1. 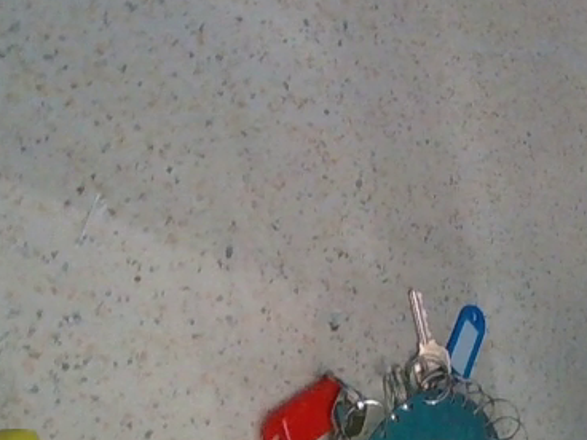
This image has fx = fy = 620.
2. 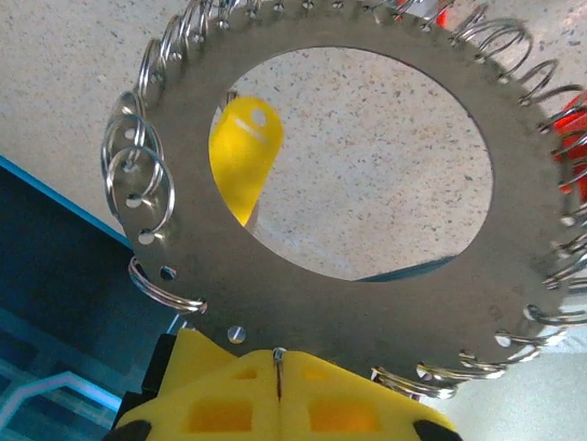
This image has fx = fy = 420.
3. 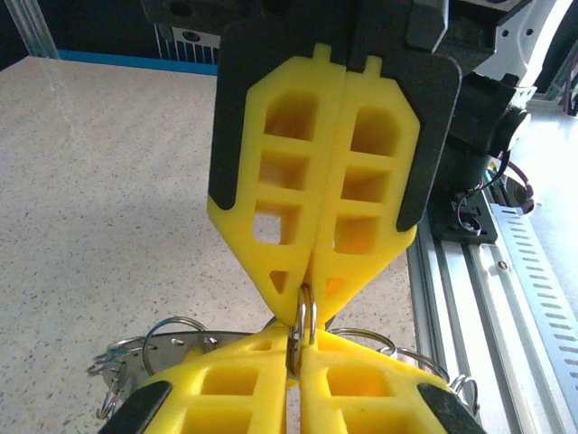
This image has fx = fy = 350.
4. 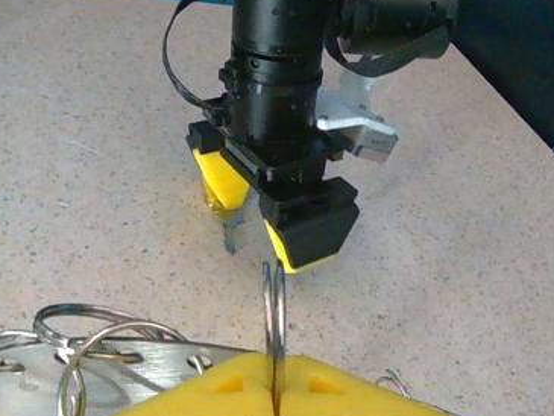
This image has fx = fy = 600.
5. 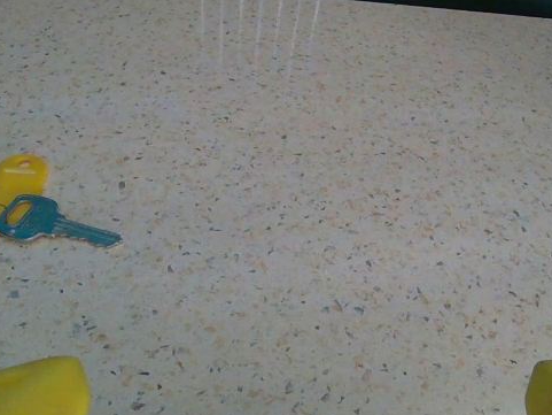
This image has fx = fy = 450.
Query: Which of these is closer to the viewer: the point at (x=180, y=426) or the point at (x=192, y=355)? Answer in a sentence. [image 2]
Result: The nearer to the camera, of the point at (x=180, y=426) and the point at (x=192, y=355), is the point at (x=180, y=426).
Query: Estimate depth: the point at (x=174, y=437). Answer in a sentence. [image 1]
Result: Relative to the camera, the point at (x=174, y=437) sits at a depth of 0.236 m.
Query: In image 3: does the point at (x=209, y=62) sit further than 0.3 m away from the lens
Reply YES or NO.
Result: YES
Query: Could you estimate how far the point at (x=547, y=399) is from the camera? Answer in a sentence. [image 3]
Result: From the look of it, the point at (x=547, y=399) is 0.272 m from the camera.
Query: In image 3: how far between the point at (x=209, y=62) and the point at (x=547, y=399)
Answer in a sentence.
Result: The actual distance between the point at (x=209, y=62) and the point at (x=547, y=399) is close to 0.728 m.
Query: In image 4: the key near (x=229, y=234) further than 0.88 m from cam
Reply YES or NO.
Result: NO
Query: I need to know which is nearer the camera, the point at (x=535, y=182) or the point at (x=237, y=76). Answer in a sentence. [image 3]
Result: Comparing the point at (x=535, y=182) and the point at (x=237, y=76), the smaller distance from the camera belongs to the point at (x=237, y=76).
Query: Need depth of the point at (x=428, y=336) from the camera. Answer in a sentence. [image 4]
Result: The z-distance from the camera to the point at (x=428, y=336) is 0.448 m.
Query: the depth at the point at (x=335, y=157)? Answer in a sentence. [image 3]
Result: The depth of the point at (x=335, y=157) is 0.078 m.
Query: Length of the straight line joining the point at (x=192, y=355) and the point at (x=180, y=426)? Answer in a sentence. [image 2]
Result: Going straight from the point at (x=192, y=355) to the point at (x=180, y=426) covers 0.051 m.
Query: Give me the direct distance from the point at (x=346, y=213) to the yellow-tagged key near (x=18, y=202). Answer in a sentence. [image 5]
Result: In the real scene, the point at (x=346, y=213) and the yellow-tagged key near (x=18, y=202) are separated by 0.154 m, point to point.
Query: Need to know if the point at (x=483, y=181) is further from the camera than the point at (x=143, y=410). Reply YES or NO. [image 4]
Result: YES
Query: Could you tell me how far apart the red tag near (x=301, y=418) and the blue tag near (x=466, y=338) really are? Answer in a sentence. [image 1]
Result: Going straight from the red tag near (x=301, y=418) to the blue tag near (x=466, y=338) covers 0.127 m.
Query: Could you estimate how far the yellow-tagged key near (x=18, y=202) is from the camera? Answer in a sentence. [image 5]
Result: The z-distance from the camera to the yellow-tagged key near (x=18, y=202) is 0.208 m.
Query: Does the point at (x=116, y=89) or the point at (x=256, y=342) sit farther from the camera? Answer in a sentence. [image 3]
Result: Of the two, the point at (x=116, y=89) and the point at (x=256, y=342), the farther is the point at (x=116, y=89).
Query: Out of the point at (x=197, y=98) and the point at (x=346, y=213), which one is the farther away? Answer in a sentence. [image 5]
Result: Between the point at (x=197, y=98) and the point at (x=346, y=213), the greater distance from the camera belongs to the point at (x=197, y=98).
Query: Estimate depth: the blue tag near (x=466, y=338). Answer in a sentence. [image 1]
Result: From where the picture was taken, the blue tag near (x=466, y=338) is about 0.346 m away.
